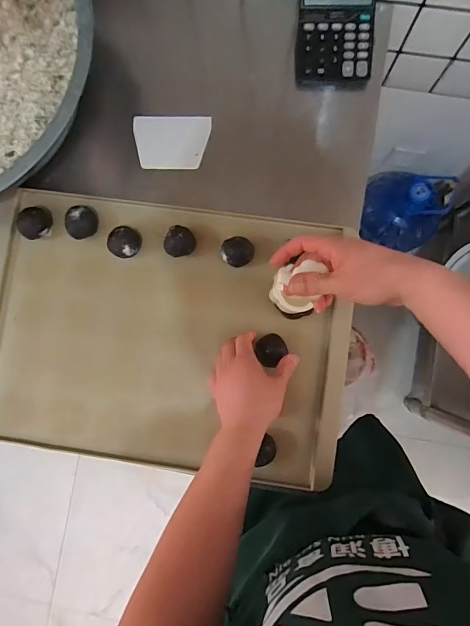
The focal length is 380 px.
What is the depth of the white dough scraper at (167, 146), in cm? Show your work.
Edge pixels: (132, 132), (211, 132)
Actual span ≈ 12.7 cm
Span in pixels = 211 − 132 = 79 px
Depth = focal length × actual span / span in pixels = 380 × 12.7 / 79 = 61.1 cm
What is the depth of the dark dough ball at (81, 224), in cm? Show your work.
Edge pixels: (81, 205), (81, 240)
Actual span ≈ 5.3 cm
Span in pixels = 240 − 205 = 35 px
Depth = focal length × actual span / span in pixels = 380 × 5.3 / 35 = 57.5 cm
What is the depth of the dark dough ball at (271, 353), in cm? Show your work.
Edge pixels: (256, 340), (276, 366)
Actual span ≈ 4.8 cm
Span in pixels = √((276 − 256)² + (366 − 340)²) = 33 px
Depth = focal length × actual span / span in pixels = 380 × 4.8 / 33 = 55.3 cm
